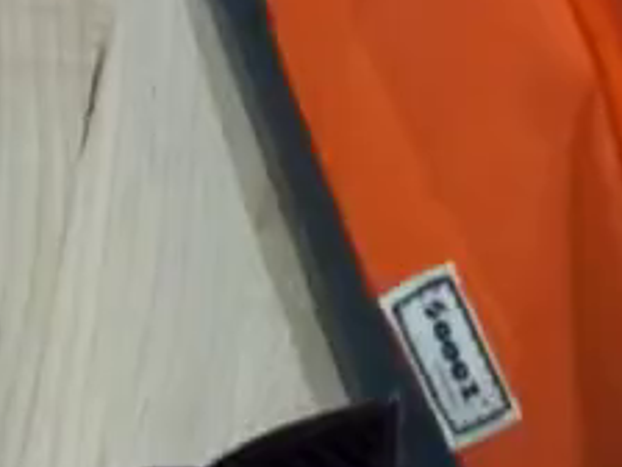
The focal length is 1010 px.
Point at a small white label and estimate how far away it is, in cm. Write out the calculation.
Pixel: (437, 326)
Endpoints: (414, 278), (490, 435)
Size in the image = sqrt((490 - 414)^2 + (435 - 278)^2) = 174 px
Physical size ≈ 3.8 cm
Depth = focal length * physical size / size in the image = 1010 * 3.8 / 174 = 22.1 cm
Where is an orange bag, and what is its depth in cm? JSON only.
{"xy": [462, 104], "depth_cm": 20.6}
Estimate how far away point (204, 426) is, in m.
0.248
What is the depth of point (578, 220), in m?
0.192
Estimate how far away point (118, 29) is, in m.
0.268
